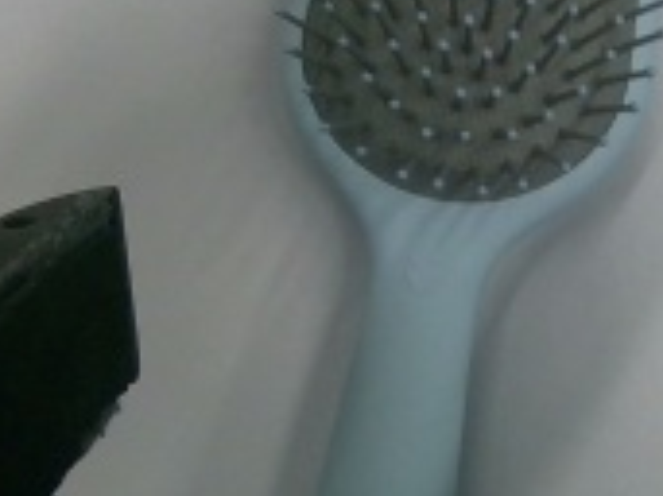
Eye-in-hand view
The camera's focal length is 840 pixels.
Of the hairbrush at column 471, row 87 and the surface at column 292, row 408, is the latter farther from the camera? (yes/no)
yes
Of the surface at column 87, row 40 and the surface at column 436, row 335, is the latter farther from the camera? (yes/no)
no
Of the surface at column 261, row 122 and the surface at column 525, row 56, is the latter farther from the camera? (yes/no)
no
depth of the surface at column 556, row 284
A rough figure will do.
16 cm
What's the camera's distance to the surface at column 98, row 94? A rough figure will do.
18 cm
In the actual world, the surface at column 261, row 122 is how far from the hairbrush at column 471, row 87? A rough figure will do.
5 cm
